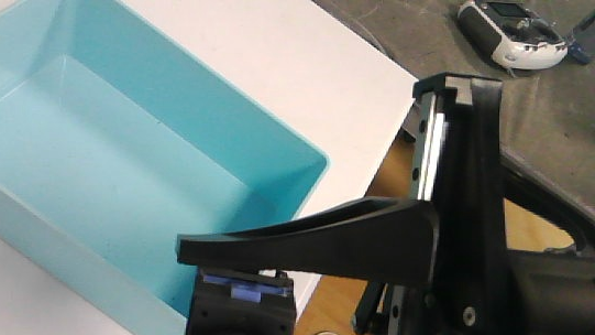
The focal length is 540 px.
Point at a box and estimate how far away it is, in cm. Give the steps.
Position in the image: (63, 123)
Edge pixels: (17, 248), (170, 42)
Size in the image = √((170 − 17)² + (248 − 42)²) = 257 px
True size ≈ 24.7 cm
Depth = focal length × true size ÷ size in the image = 540 × 24.7 ÷ 257 = 51.9 cm
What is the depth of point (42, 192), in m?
0.511
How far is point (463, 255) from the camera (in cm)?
16.1
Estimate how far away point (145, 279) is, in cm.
51.4
